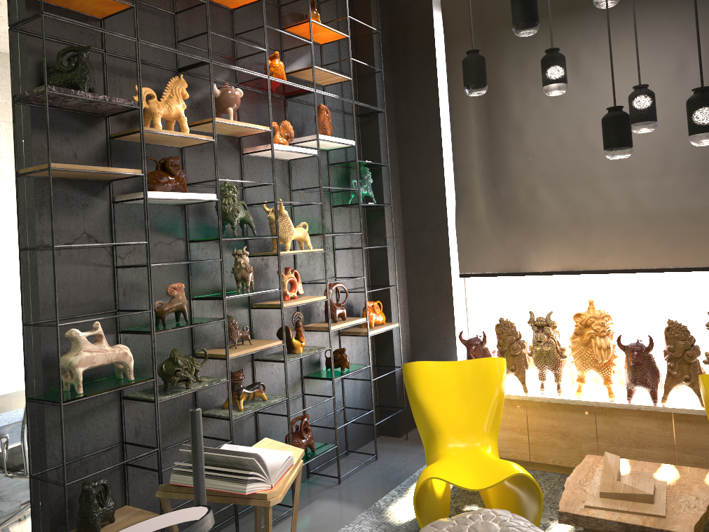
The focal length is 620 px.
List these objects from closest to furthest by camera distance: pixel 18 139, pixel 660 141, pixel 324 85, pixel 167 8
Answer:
1. pixel 18 139
2. pixel 167 8
3. pixel 660 141
4. pixel 324 85

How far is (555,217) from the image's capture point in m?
4.73

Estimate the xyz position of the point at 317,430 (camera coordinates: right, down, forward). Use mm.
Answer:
(-269, 1201, 4645)

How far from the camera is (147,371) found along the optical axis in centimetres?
338

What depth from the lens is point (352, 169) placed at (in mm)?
5148

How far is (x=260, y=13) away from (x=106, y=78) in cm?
145

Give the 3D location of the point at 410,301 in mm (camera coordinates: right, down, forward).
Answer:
(496, 305, 5481)

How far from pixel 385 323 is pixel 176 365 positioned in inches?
91.4

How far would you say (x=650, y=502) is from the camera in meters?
3.04

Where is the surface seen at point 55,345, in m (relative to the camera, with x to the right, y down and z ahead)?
(-1.40, 0.37, 2.95)

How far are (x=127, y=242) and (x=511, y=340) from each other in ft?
8.63

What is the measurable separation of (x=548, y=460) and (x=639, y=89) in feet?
8.34

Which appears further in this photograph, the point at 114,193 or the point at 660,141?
the point at 660,141

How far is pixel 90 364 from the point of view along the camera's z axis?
2863 mm

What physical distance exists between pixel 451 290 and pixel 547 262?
85 centimetres

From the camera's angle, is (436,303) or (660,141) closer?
(660,141)

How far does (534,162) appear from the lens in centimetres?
479

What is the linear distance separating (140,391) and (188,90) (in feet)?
5.74

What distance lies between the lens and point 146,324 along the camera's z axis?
3.38 meters

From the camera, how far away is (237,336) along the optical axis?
373cm

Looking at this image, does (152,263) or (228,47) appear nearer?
(152,263)

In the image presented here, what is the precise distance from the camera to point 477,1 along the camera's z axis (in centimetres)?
494

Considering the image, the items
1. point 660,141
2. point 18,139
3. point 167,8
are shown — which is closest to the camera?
point 18,139
